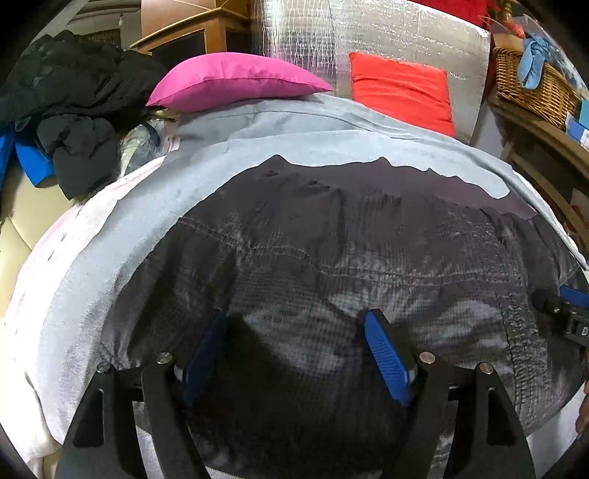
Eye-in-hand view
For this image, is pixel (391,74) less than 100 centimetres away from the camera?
Yes
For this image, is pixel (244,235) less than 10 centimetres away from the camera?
No
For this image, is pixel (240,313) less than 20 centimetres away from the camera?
Yes
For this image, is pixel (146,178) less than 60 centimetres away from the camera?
Yes
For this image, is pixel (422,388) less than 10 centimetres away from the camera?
Yes
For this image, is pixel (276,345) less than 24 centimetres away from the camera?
Yes
